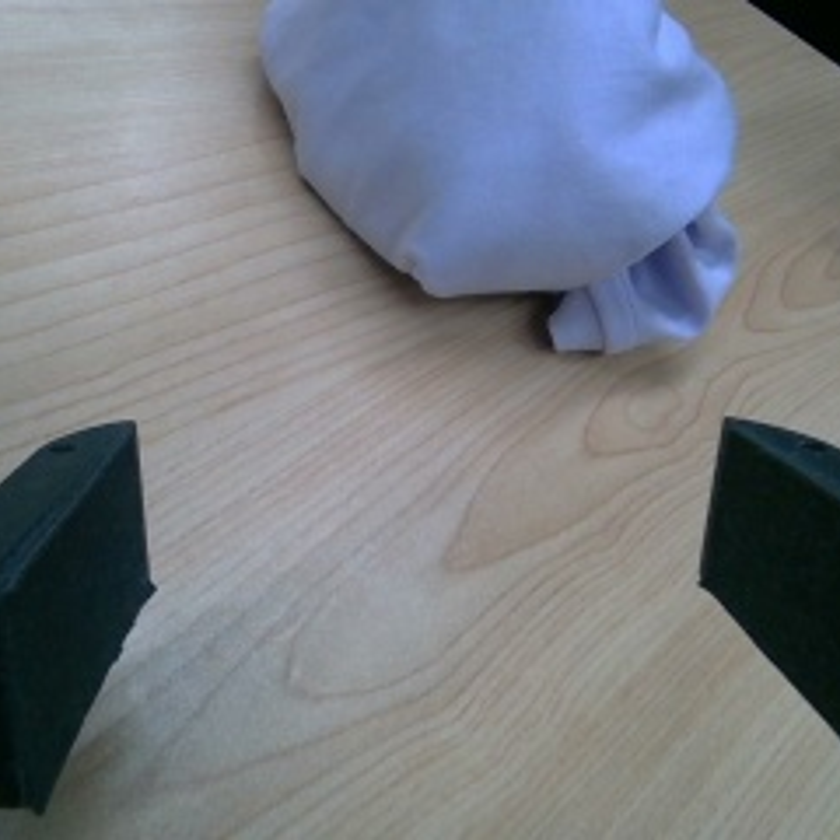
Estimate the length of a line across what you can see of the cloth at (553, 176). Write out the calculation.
True span ≈ 10.8 cm
Edge pixels: (302, 176), (726, 176)
Span in pixels = 726 - 302 = 424 px
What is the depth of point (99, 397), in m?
0.158
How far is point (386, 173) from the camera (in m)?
0.186
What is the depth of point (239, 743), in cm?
12.6
